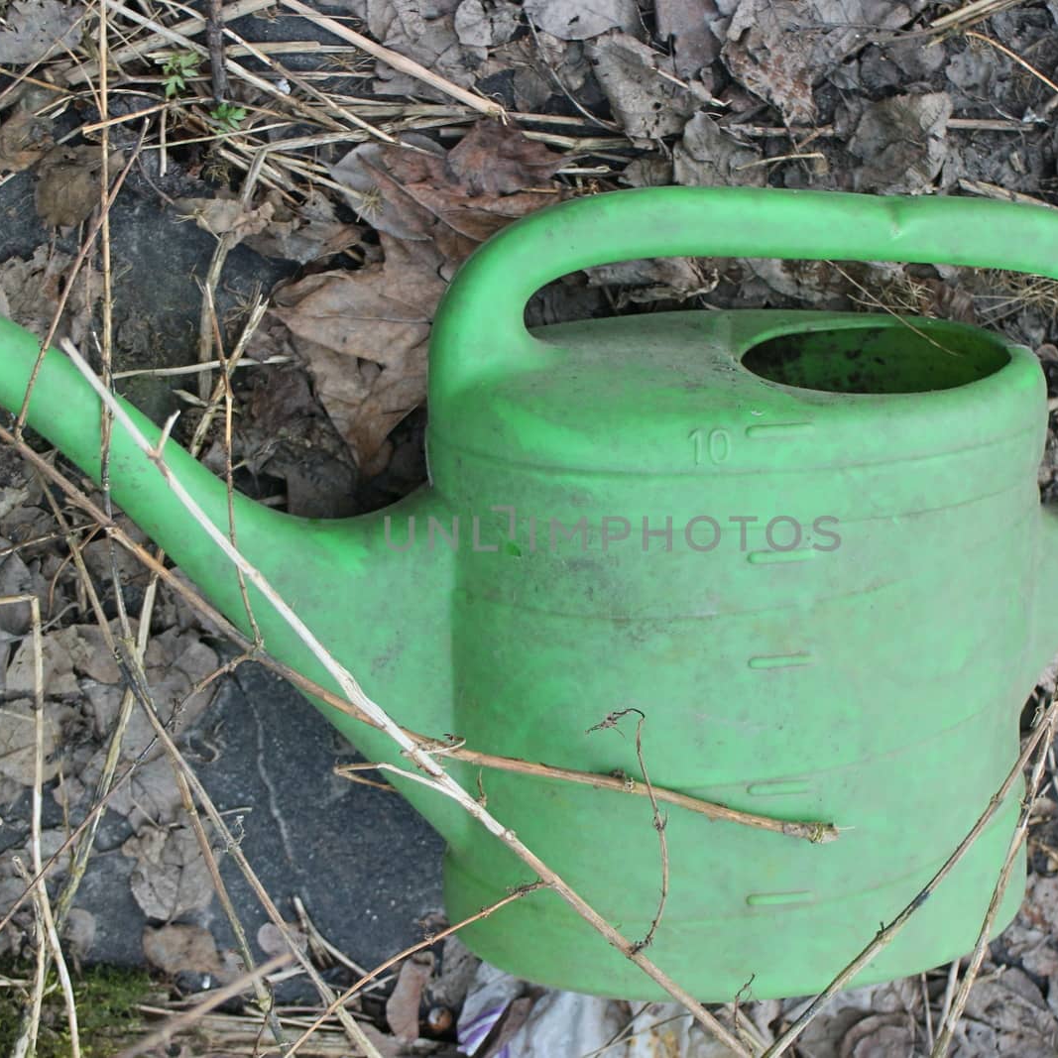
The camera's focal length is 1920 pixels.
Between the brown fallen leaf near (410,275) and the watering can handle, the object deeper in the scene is the brown fallen leaf.
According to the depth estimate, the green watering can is 772 millimetres from the camera.
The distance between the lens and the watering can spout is 804 millimetres.
